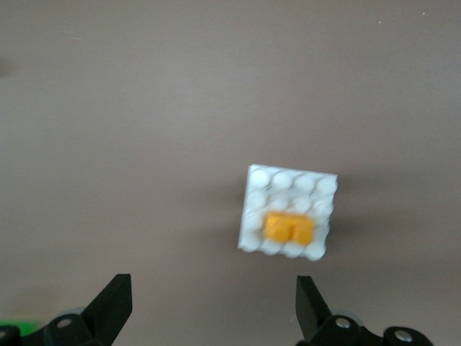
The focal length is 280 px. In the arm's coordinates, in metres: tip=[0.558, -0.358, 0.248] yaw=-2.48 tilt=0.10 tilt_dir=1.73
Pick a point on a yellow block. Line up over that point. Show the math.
Yellow block: at (284, 227)
Going straight down, the gripper lands at: (234, 187)
Gap right in the image ~ 0.068 m
Gap up in the image ~ -0.043 m
Image right, in the arm's axes = (cos(yaw), sin(yaw)) = (cos(-2.48), sin(-2.48)) = (-0.789, -0.614)
Image up, in the arm's axes = (-sin(yaw), cos(yaw)) = (0.614, -0.789)
Move = gap right * image right + gap up * image up = 0.068 * (-0.789, -0.614) + (-0.043) * (0.614, -0.789) = (-0.080, -0.008) m
Goal = tip + move = (0.558, -0.358) + (-0.080, -0.008) = (0.478, -0.366) m
Length of the move = sqrt((-0.080)**2 + (-0.008)**2) = 0.080 m
Lined up to begin with (within 0.02 m)? 0.080 >= 0.02, so no
